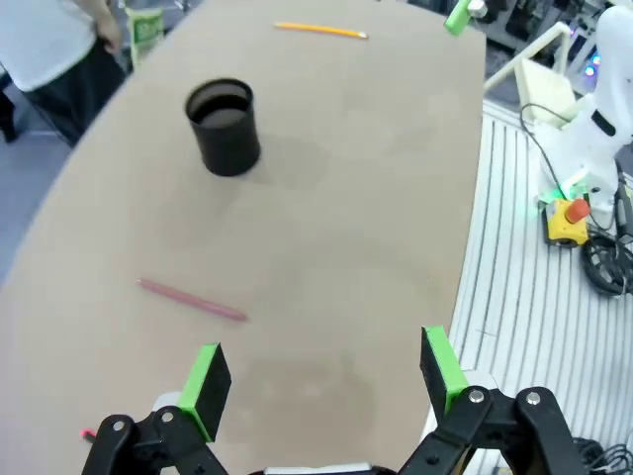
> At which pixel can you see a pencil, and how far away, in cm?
<319, 30>, 58.9 centimeters
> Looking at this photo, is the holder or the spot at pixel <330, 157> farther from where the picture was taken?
the spot at pixel <330, 157>
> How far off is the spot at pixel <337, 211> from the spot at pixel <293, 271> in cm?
9.8 centimeters
